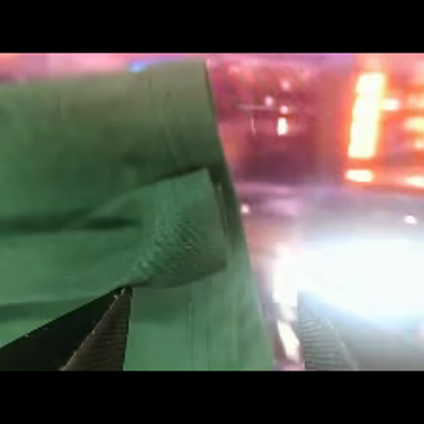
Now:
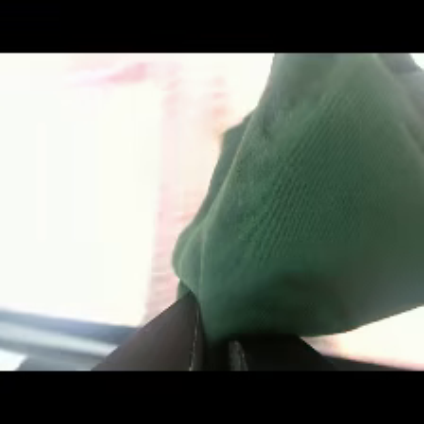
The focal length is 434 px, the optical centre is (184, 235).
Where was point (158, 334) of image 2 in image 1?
on the gripper
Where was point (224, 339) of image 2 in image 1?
moved
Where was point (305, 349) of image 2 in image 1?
on the gripper
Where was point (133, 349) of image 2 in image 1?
on the gripper
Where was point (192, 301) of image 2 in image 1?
on the gripper
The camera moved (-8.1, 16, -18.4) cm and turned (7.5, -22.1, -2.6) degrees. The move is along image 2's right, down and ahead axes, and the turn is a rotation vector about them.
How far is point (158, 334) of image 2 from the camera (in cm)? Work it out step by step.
Match in image 1: it moves with the camera, so can't triangulate
Estimated depth ≈ 11.8 cm
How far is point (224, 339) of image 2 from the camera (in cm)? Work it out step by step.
Match in image 1: it moved, so can't triangulate
Estimated depth ≈ 12.3 cm
